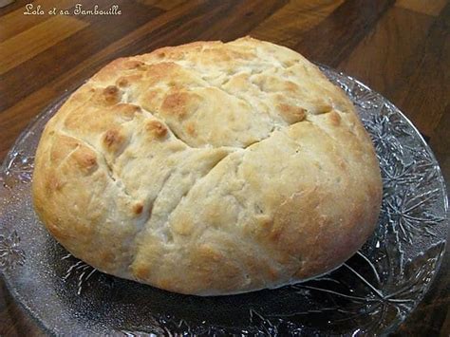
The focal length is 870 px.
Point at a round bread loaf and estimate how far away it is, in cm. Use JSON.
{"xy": [210, 171], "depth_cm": 55.4}
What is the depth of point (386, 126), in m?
0.698
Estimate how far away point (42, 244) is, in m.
0.606
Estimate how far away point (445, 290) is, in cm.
60.5
